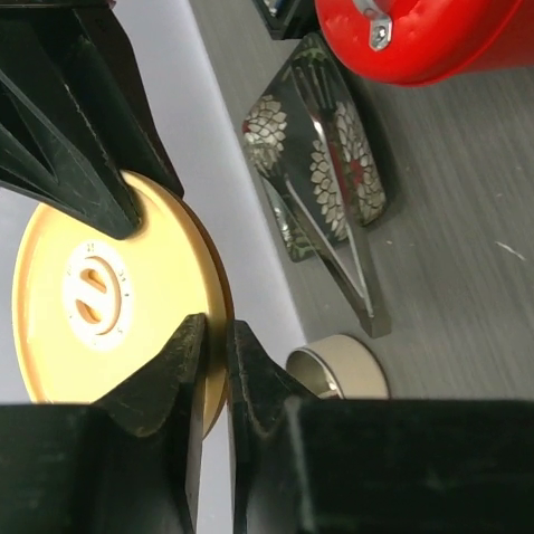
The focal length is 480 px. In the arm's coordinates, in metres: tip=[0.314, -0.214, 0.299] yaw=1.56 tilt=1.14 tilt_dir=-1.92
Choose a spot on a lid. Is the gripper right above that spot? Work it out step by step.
Lid: at (96, 288)
Where the gripper would land: right of the image
Offset right in the image ≈ -0.054 m
Offset up in the image ≈ -0.012 m
Image right, in the arm's axes = (cos(yaw), sin(yaw)) = (cos(1.56), sin(1.56)) = (0.011, 1.000)
Image up, in the arm's axes = (-sin(yaw), cos(yaw)) = (-1.000, 0.011)
Move = offset right × image right + offset up × image up = -0.054 × (0.011, 1.000) + (-0.012) × (-1.000, 0.011) = (0.011, -0.054) m
Goal = tip + move = (0.314, -0.214) + (0.011, -0.054) = (0.325, -0.268) m
Length of the move = √(0.011² + (-0.054)²) = 0.055 m
Lined up (within 0.02 m)? 0.055 ≥ 0.02, so no
